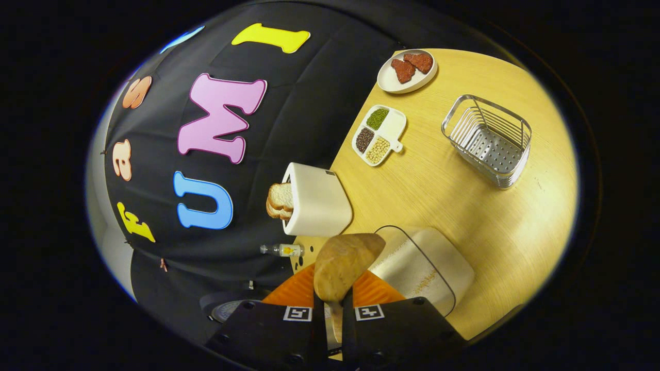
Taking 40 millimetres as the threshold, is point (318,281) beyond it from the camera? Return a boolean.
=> True
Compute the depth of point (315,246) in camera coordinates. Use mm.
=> 567 millimetres.
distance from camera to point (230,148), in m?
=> 0.525 metres.
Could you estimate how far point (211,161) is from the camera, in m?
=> 0.520 metres.
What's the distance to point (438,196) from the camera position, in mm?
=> 229 millimetres.
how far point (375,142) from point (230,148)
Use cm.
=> 51.6 centimetres.
